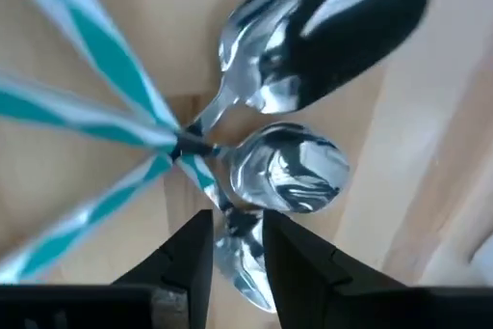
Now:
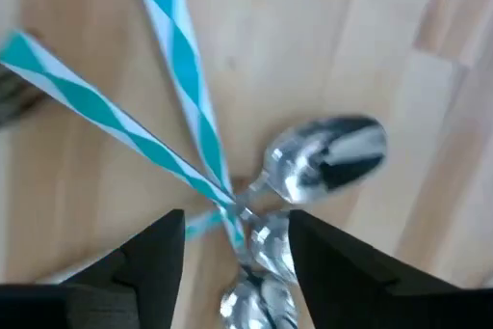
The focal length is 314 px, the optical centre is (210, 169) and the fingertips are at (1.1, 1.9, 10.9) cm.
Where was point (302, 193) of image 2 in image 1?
[284, 99]
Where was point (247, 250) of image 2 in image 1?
[225, 191]
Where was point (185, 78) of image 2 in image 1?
out of view
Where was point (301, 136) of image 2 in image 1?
[263, 16]
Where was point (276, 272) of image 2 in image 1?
[271, 209]
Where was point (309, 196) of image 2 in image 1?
[296, 105]
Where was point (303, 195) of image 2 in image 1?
[286, 102]
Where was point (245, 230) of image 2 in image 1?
[215, 169]
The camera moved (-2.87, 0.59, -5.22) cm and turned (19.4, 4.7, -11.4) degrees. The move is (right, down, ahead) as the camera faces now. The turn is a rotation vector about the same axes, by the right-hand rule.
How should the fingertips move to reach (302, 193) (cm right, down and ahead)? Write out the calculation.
Same point in image 1: (284, 99)
Lens distortion: small
Corrected for the turn = (284, 99) rotated by (-19.4, -4.7, 11.4) degrees = (258, 219)
Disparity in x = 258 − 302 = -44 px
Pixels from centre = 258 − 210 = 48 px
Depth = (focal length × move right − pixels from centre × move ahead) / disparity = (314 × (-2.87) − 48 × (-5.22)) / (-44) = (-901.18 − (-250.56)) / (-44) = -650.62 / (-44) = 14.8 cm
Right of the camera = (x − centre x) × depth / focal length = (302 − 210) × 14.8 / 314 = 4.3 cm
Down from the camera = (y − centre y) × depth / focal length = (193 − 169) × 14.8 / 314 = 1.1 cm
From the fingertips = (right, down, depth) − fingertips = (4.3, 1.1, 14.8) − (1.1, 1.9, 10.9) = (3.2, -0.8, 3.9) cm
Would the fingertips close on that exact spot? no
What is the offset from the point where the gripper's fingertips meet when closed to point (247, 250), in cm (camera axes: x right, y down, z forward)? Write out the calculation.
Same point in image 1: (225, 191)
Lens distortion: small
Corrected for the turn = (225, 191) rotated by (-19.4, -4.7, 11.4) degrees = (183, 304)
Disparity in x = 183 − 247 = -64 px
Pixels from centre = 183 − 210 = -27 px
Depth = (focal length × move right − pixels from centre × move ahead) / disparity = (314 × (-2.87) − (-27) × (-5.22)) / (-64) = (-901.18 − 140.94) / (-64) = -1042.12 / (-64) = 16.3 cm
Right of the camera = (x − centre x) × depth / focal length = (247 − 210) × 16.3 / 314 = 1.9 cm
Down from the camera = (y − centre y) × depth / focal length = (250 − 169) × 16.3 / 314 = 4.2 cm
From the fingertips = (right, down, depth) − fingertips = (1.9, 4.2, 16.3) − (1.1, 1.9, 10.9) = (0.8, 2.3, 5.4) cm
Would the fingertips close on that exact spot? no
